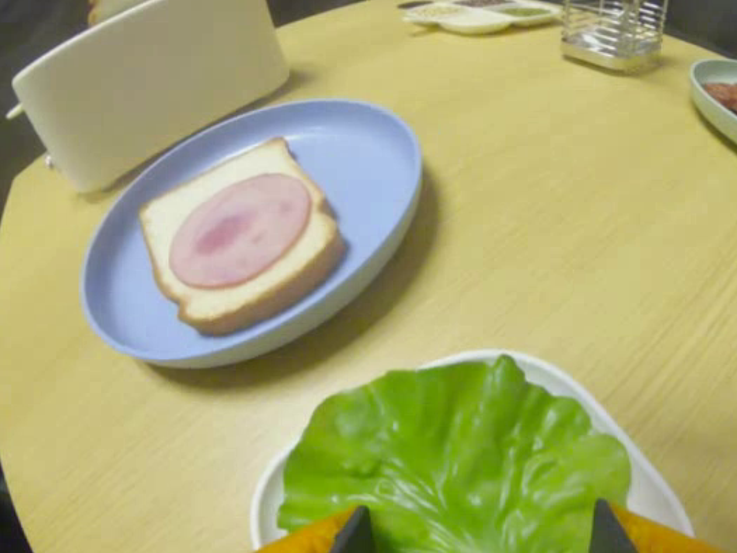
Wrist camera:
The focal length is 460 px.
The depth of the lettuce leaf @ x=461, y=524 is 0.13 m.
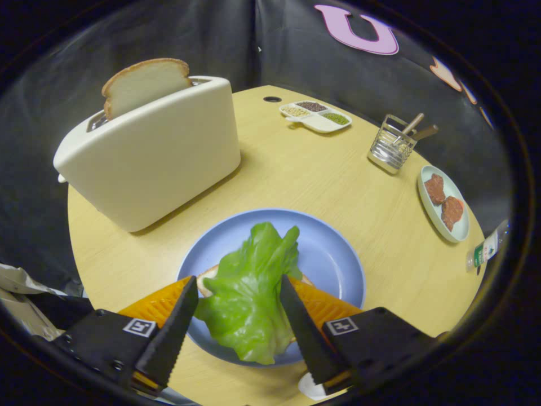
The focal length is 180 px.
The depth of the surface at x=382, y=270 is 0.21 m.
